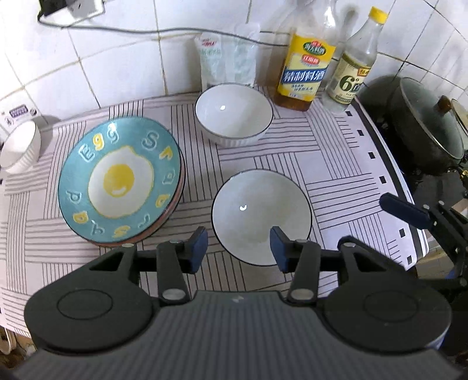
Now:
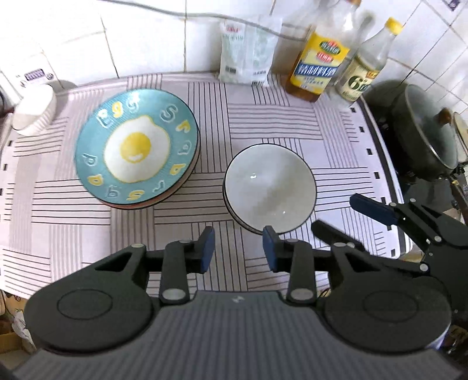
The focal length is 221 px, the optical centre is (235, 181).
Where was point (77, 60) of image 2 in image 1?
[57, 94]
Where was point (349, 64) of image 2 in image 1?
[338, 64]
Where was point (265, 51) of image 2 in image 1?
[246, 62]
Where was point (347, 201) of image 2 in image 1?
[354, 212]
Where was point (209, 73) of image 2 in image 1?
[192, 94]
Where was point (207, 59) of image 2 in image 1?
[187, 78]
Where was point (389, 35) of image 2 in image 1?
[375, 25]
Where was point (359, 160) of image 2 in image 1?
[362, 166]
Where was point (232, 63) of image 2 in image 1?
[213, 80]
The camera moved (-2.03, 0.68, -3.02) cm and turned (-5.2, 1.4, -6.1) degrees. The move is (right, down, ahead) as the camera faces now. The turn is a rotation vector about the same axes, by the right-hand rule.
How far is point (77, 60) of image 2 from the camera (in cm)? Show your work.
Same point in image 1: (57, 94)
Lens distortion: too large to triangulate
Depth by eye ≈ 30.5 cm
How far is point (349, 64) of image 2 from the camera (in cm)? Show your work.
Same point in image 1: (338, 64)
Lens distortion: too large to triangulate
Depth by eye ≈ 37.3 cm
